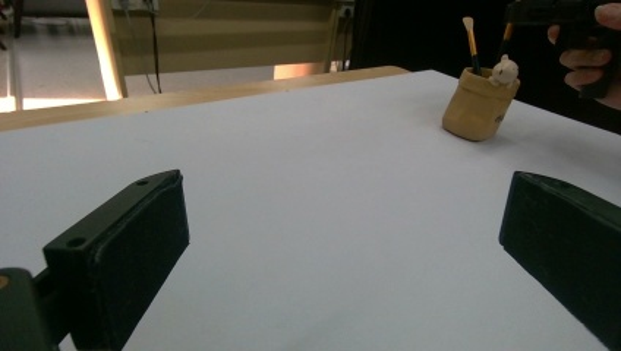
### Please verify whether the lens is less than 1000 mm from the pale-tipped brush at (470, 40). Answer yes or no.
yes

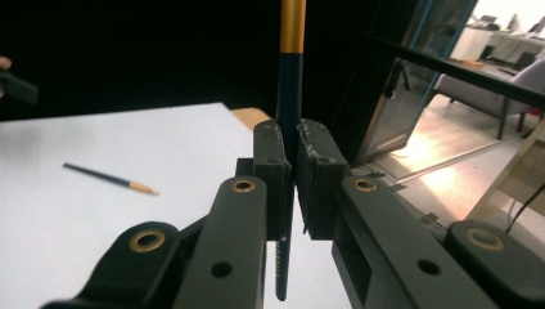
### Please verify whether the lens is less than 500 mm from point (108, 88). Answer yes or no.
no

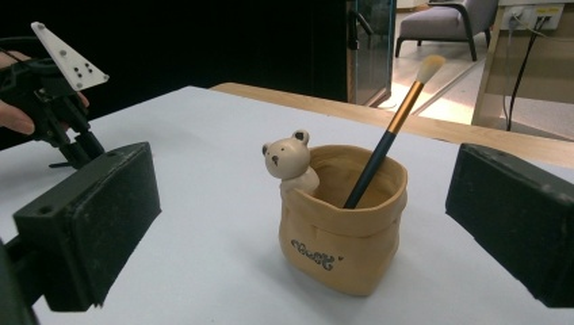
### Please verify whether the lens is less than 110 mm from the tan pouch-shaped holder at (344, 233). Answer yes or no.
no

